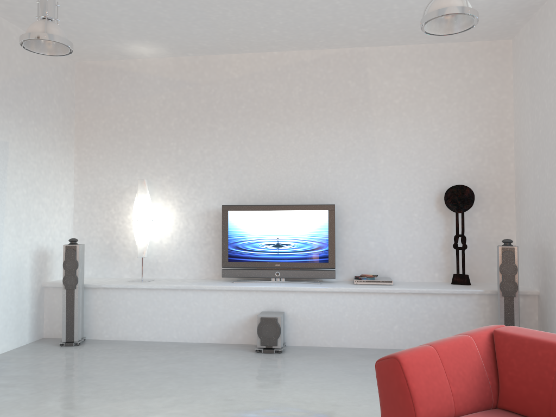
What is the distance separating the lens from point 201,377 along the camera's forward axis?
4.19m

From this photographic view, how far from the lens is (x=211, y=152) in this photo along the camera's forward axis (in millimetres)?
6113

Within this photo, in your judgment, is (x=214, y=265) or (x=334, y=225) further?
(x=214, y=265)

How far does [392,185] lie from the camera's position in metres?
5.79

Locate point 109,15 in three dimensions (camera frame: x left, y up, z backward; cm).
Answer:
(174, 200, -499)

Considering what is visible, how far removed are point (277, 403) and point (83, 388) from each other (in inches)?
63.7

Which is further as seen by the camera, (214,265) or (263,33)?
(214,265)

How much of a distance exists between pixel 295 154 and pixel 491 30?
2.61 meters

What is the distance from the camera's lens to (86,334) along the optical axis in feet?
18.4

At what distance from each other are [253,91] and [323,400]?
3863mm

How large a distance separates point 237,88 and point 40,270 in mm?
3219

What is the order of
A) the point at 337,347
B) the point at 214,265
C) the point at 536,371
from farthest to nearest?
the point at 214,265 > the point at 337,347 > the point at 536,371

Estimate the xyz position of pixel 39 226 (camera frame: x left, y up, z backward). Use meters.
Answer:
(2.79, -0.21, -5.64)

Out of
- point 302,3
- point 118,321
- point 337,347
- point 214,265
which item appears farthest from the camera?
point 214,265

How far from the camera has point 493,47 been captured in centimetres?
569

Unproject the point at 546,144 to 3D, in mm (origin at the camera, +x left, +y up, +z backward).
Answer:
(-2634, 631, -4724)

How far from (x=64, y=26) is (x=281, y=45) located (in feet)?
8.02

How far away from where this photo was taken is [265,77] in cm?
605

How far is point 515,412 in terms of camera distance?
247 cm

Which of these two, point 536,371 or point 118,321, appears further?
point 118,321

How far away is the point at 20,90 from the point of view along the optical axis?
5.32 meters

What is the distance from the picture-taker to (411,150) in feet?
19.0

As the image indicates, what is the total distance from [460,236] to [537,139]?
50.3 inches
